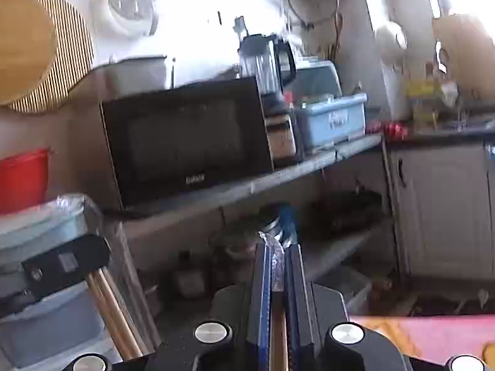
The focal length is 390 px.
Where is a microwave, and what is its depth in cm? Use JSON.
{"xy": [141, 148], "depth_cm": 85.2}
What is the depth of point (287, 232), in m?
1.212
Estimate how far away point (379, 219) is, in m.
1.563
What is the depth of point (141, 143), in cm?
85.3
